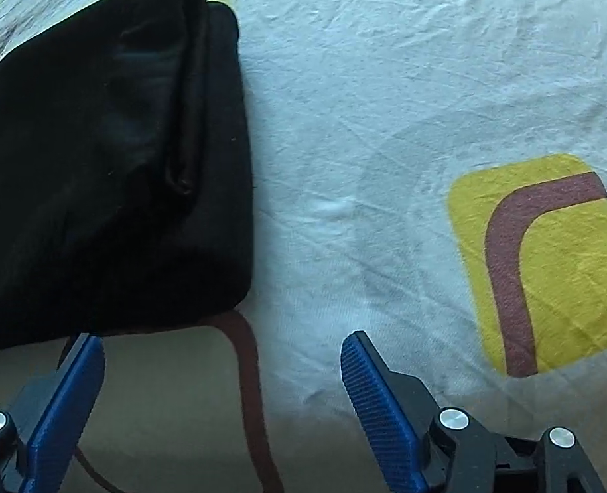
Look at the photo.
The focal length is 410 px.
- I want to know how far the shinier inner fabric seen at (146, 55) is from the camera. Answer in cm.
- 13.9 cm.
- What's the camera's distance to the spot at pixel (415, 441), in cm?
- 7.4 cm.
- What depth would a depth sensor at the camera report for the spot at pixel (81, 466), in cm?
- 13.4 cm.
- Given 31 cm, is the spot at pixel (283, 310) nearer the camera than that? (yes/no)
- Yes.
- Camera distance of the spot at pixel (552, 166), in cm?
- 13.0 cm.
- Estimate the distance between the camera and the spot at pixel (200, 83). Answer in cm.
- 13.4 cm.
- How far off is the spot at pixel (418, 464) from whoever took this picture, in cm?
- 7.0 cm.
